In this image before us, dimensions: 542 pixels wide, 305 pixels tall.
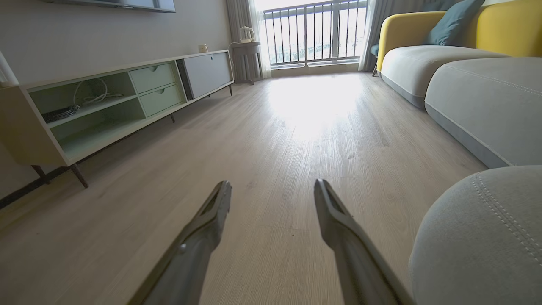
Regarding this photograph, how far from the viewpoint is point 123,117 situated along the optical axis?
1.403 metres

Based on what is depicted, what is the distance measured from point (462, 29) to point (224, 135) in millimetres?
2056

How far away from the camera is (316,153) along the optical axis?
1.085m

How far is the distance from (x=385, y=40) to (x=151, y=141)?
8.206ft

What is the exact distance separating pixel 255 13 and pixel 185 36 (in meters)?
1.395

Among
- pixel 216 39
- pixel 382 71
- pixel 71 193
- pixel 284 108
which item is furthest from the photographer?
pixel 216 39

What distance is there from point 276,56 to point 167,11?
1996mm

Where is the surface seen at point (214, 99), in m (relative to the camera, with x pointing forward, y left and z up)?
(2.492, 0.663, 0.623)

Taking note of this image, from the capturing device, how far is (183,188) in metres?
0.940

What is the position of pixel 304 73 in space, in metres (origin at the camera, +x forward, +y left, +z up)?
(3.403, -0.562, 1.282)

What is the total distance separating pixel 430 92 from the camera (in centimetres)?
117.6

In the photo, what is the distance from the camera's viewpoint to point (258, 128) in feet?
4.874

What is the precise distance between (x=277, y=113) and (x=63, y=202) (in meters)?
1.434

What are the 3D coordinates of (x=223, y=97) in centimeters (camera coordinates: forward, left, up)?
(256.3, 57.2, 66.7)

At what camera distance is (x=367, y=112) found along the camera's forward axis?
1.518 meters

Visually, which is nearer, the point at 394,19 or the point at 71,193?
the point at 71,193

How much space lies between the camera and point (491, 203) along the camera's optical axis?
0.243 meters

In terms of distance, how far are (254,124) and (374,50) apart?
2.223m

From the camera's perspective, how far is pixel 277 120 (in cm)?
158.6

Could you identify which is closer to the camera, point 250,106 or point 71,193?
point 71,193

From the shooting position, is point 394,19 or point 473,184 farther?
point 394,19

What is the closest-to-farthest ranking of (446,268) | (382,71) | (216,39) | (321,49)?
(446,268), (382,71), (216,39), (321,49)

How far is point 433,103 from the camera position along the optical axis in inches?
44.94
